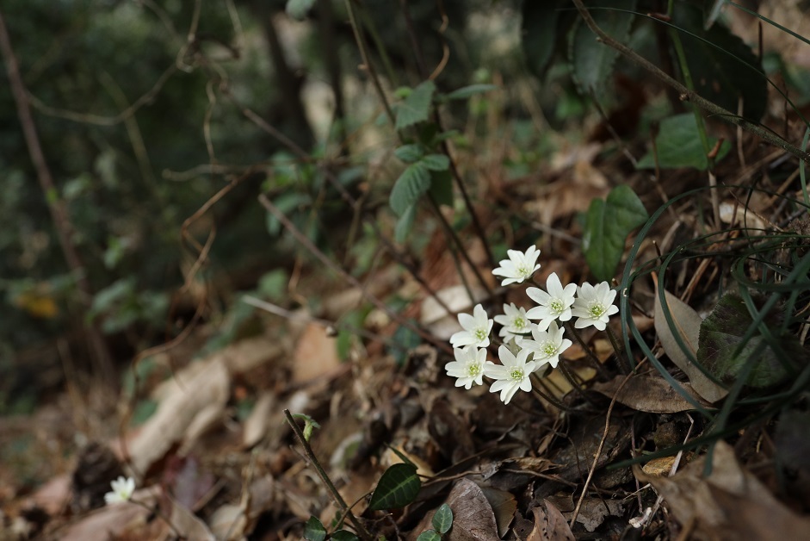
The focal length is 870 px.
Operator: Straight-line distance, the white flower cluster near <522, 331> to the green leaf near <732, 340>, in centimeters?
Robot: Approx. 6.4 centimeters.
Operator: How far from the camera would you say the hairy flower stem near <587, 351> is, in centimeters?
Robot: Approx. 28.8 centimeters.
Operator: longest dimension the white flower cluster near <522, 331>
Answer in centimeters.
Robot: Approx. 5.8 centimeters.
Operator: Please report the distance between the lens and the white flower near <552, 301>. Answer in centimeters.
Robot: Approx. 27.2 centimeters.
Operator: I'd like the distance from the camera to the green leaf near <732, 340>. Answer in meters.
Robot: Approx. 0.267 meters.
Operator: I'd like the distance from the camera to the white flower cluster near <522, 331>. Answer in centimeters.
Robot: Approx. 28.1 centimeters.
